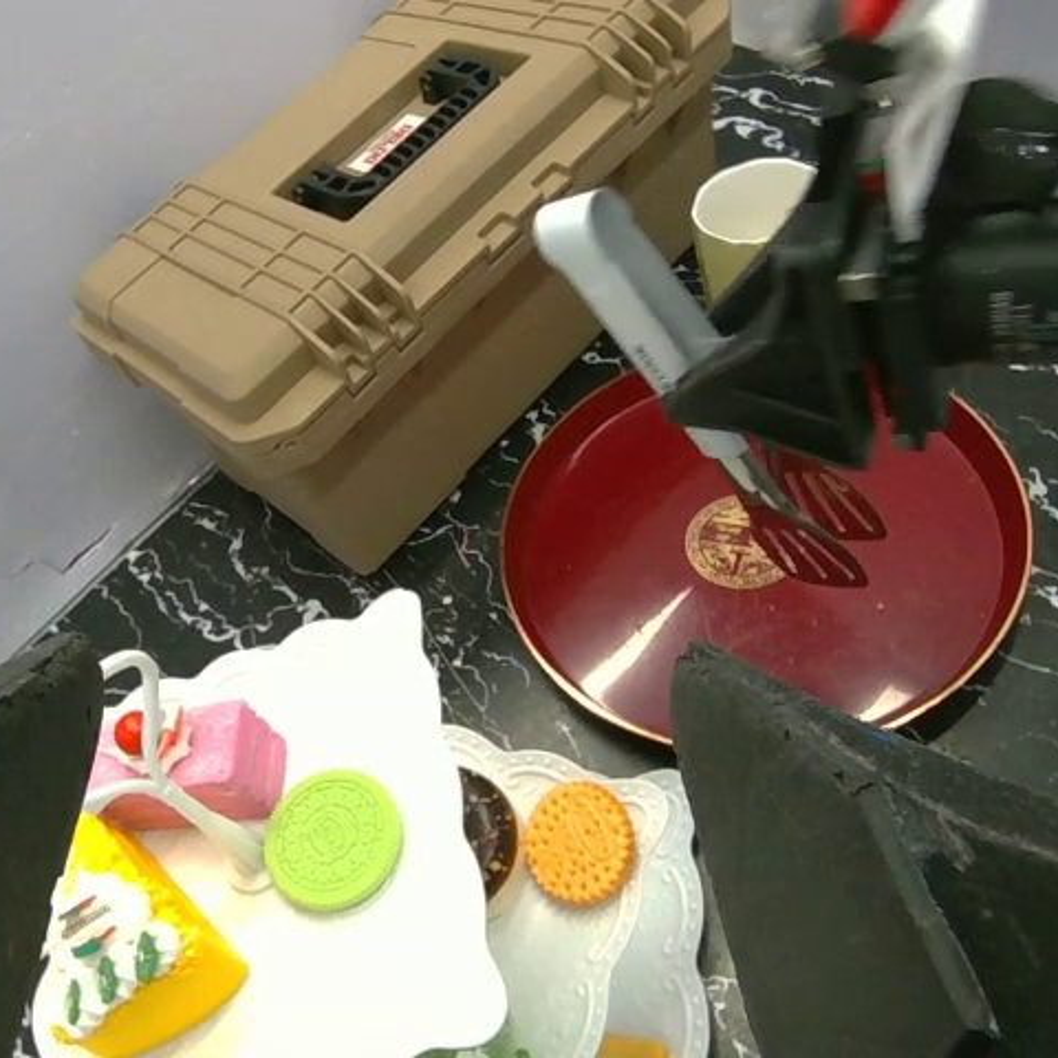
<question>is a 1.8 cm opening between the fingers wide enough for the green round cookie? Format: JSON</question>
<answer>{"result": false}</answer>
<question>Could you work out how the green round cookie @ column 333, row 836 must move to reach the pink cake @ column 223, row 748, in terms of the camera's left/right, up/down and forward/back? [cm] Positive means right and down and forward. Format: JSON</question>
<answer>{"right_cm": -3.4, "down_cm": -2.6, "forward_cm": 0.5}</answer>
